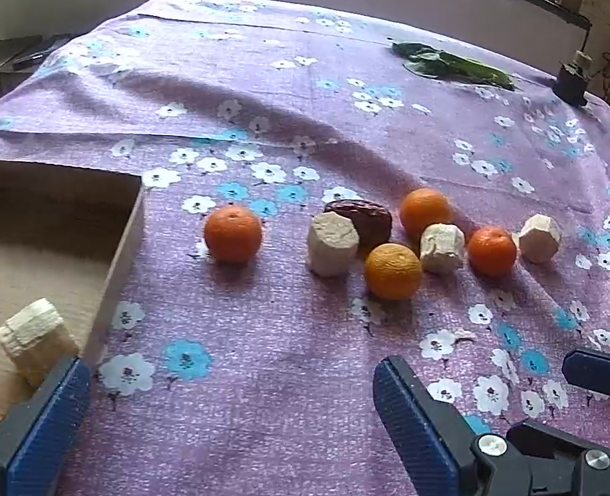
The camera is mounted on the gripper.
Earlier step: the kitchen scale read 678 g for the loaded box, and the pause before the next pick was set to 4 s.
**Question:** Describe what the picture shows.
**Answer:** Small orange fruits, pale cut chunks and a dark brown wrinkled item sit on a purple floral cloth, with a box at the left, green leaves at the back and dark gripper parts in the foreground.

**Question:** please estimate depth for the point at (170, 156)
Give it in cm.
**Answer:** About 29.8 cm.

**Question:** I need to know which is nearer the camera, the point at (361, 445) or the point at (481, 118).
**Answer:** The point at (361, 445).

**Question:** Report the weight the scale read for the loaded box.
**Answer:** The scale read 678 g for the loaded box.

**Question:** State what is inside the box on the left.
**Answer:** A pale, cut chunk.

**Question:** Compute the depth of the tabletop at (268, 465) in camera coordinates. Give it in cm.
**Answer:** About 16.3 cm.

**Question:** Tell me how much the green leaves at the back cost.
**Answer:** I can't tell the price of the leaves from a photo.

